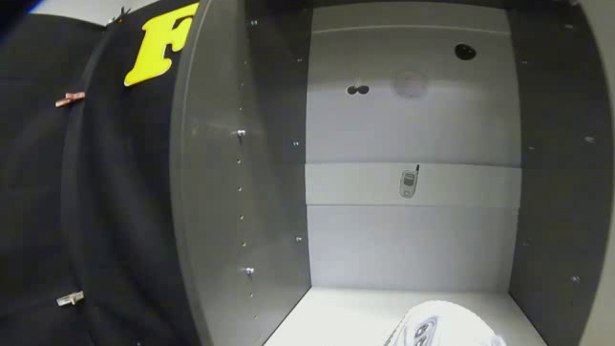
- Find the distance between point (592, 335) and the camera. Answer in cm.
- 14.0 cm
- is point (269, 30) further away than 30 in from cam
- No
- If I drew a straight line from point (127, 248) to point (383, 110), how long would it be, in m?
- 0.714 m
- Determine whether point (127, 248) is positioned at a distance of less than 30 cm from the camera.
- No
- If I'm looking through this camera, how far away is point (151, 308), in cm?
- 70.2 cm
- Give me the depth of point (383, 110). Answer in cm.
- 49.3 cm
